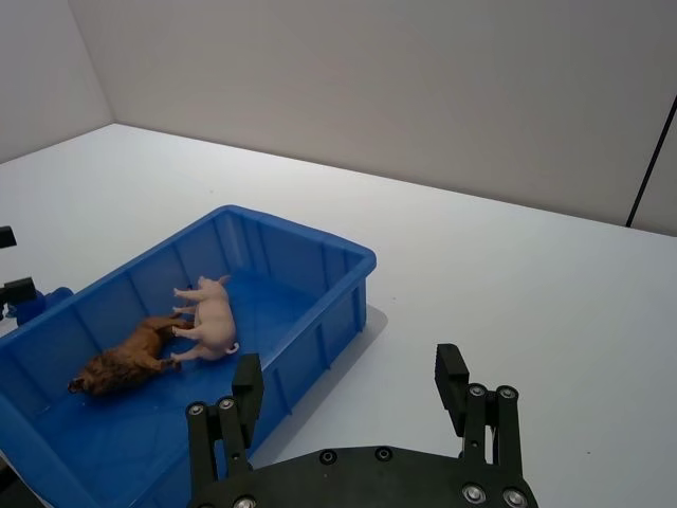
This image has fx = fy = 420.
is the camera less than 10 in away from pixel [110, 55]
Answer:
No
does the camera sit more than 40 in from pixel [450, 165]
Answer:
No
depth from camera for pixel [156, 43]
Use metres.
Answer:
Maybe 0.719 m.
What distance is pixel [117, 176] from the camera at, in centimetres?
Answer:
About 67.3 cm.
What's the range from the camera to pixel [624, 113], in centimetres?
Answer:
It's 40.2 cm away.
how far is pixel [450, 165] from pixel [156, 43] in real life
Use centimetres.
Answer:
Estimated: 55.5 cm.
